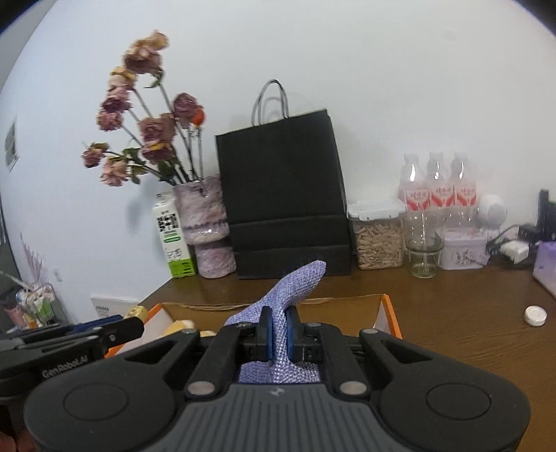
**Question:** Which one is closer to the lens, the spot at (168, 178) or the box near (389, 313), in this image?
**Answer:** the box near (389, 313)

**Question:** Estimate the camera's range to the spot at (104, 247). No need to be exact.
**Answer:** 90cm

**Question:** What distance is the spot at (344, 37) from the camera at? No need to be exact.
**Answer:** 43cm

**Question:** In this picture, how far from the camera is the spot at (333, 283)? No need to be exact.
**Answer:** 50cm

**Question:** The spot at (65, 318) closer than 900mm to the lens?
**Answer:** no

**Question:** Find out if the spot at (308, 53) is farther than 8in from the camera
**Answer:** yes

